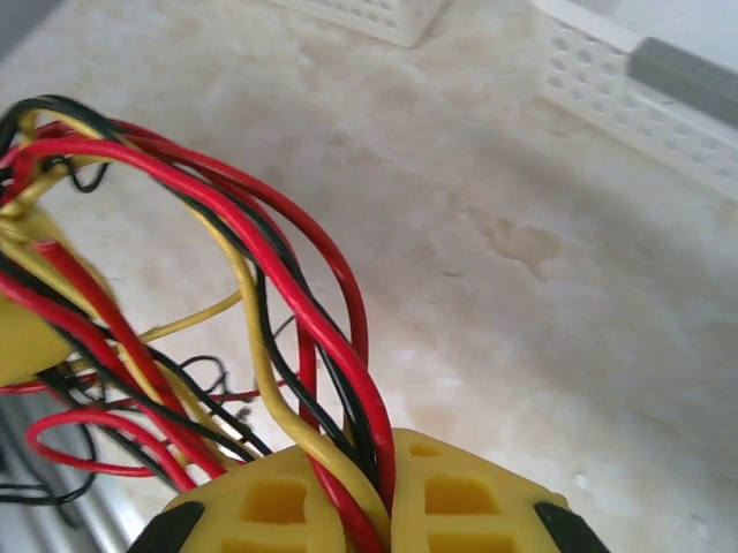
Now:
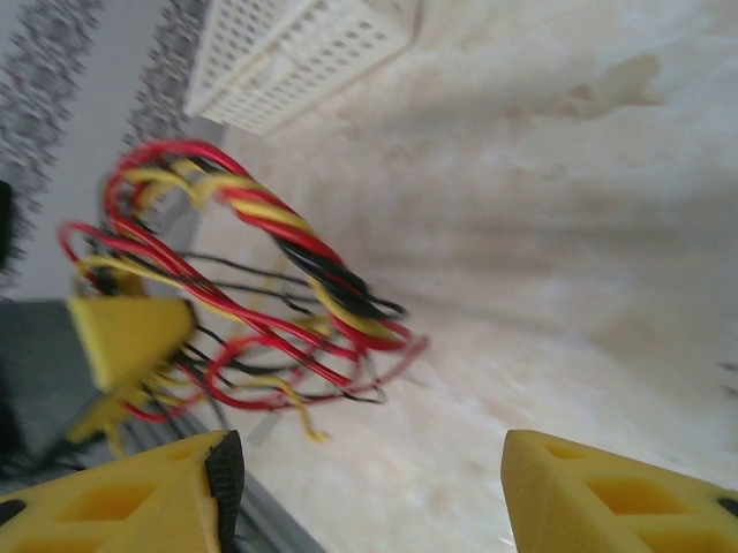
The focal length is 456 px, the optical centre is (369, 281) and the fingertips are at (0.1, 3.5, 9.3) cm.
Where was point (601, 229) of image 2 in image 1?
[459, 337]
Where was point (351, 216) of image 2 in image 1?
[269, 164]
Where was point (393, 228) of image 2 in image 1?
[303, 210]
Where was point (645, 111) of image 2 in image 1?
[531, 277]
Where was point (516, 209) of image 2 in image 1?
[412, 277]
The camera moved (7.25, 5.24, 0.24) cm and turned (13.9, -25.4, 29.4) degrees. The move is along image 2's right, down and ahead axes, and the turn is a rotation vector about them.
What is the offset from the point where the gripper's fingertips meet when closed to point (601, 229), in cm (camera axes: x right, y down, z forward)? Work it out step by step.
In image 1: (459, 337)
Lens distortion: small
With the camera's turn undone = (459, 337) rotated by (-13.9, 25.4, -29.4) degrees = (767, 349)
Disparity in x = 767 - 601 = 166 px
Pixels from centre = 767 - 369 = 398 px
Depth = (focal length · move right - pixels from centre · move ahead) / disparity = (456 · 7.25 - 398 · 0.24) / 166 = (3306 - 95.52) / 166 = 3210.48 / 166 = 19.3 cm
Right of the camera = (x - centre x) · depth / focal length = (601 - 369) · 19.3 / 456 = 9.8 cm
Down from the camera = (y - centre y) · depth / focal length = (229 - 281) · 19.3 / 456 = -2.2 cm
From the fingertips = (right, down, depth) - fingertips = (9.8, -2.2, 19.3) - (0.1, 3.5, 9.3) = (9.7, -5.7, 10.0) cm
Between the fingers? no
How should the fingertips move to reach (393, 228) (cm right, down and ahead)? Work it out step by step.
In image 1: (303, 210)
Lens distortion: small
With the camera's turn undone = (303, 210) rotated by (-13.9, 25.4, -29.4) degrees = (503, 308)
Disparity in x = 503 - 393 = 110 px
Pixels from centre = 503 - 369 = 134 px
Depth = (focal length · move right - pixels from centre · move ahead) / disparity = (456 · 7.25 - 134 · 0.24) / 110 = (3306 - 32.16) / 110 = 3273.84 / 110 = 29.8 cm
Right of the camera = (x - centre x) · depth / focal length = (393 - 369) · 29.8 / 456 = 1.6 cm
Down from the camera = (y - centre y) · depth / focal length = (228 - 281) · 29.8 / 456 = -3.5 cm
From the fingertips = (right, down, depth) - fingertips = (1.6, -3.5, 29.8) - (0.1, 3.5, 9.3) = (1.5, -7.0, 20.5) cm
Between the fingers? no
